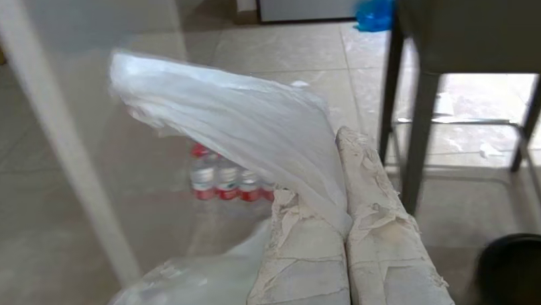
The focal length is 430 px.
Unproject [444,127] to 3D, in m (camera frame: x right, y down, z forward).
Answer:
(0.595, -0.085, 1.456)

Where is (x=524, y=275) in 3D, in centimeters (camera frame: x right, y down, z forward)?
(42.5, 20.5, 69.0)

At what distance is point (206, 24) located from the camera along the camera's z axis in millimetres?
2386

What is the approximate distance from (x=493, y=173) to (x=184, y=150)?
894 millimetres

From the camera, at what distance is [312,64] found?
1.915 meters

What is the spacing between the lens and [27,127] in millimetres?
1661

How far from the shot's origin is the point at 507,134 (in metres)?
1.391

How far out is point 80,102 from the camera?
627 mm

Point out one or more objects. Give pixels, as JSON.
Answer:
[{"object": "trash bag", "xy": [240, 118]}]

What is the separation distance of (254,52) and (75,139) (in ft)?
5.015

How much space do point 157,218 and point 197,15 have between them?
1.838 m

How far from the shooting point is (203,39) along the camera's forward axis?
2.217m

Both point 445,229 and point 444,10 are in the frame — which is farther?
point 445,229

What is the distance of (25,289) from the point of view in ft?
3.485

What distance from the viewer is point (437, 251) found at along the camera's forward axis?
1033 mm

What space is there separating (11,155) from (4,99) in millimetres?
461

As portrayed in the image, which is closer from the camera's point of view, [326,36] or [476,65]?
[476,65]

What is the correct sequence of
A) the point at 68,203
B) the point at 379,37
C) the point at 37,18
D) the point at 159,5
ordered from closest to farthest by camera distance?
the point at 37,18 → the point at 159,5 → the point at 68,203 → the point at 379,37
